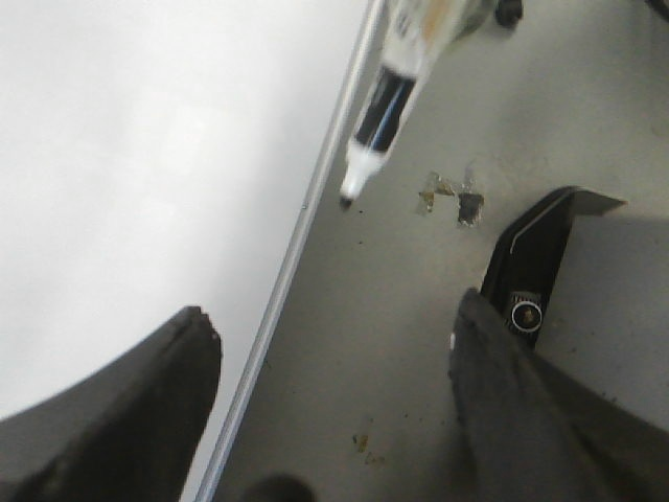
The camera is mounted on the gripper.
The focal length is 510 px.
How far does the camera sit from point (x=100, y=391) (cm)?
Roughly 7.9 cm from the viewpoint.

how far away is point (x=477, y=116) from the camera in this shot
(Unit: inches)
The camera is 44.8 in from point (x=477, y=116).

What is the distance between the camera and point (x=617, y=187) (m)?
Its depth is about 1.061 m.

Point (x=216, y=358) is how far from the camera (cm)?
11.8 cm, roughly.

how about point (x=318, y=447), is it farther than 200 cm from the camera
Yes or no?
no

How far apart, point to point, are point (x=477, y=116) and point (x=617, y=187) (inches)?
~12.6 in

